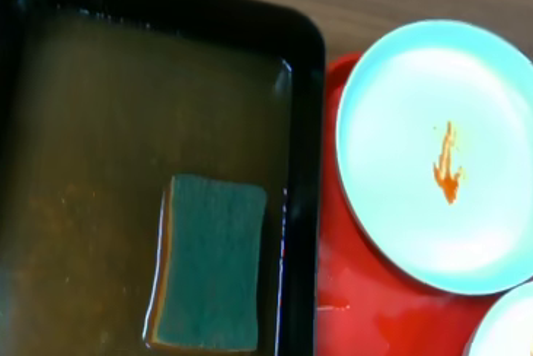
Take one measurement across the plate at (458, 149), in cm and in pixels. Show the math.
Actual size ≈ 18.3 cm
Opposite edges: (456, 22), (456, 292)
Size in the image = 292 - 22 = 270 px
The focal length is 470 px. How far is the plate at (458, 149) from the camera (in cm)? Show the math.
Depth = focal length · actual size / size in the image = 470 · 18.3 / 270 = 31.9 cm
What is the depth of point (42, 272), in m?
0.254
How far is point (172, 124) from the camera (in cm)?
29.3
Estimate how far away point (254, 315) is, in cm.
24.7
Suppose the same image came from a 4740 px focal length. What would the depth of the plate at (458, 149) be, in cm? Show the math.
Depth = focal length · actual size / size in the image = 4740 · 18.3 / 270 = 321.3 cm
